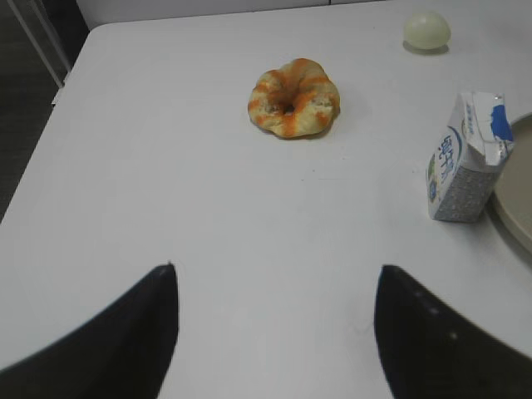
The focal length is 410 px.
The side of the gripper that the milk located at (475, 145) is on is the right.
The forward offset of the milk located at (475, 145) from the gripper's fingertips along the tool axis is 7.2in.
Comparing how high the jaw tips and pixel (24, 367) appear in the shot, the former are higher.
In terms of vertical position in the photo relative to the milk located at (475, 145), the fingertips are further down.
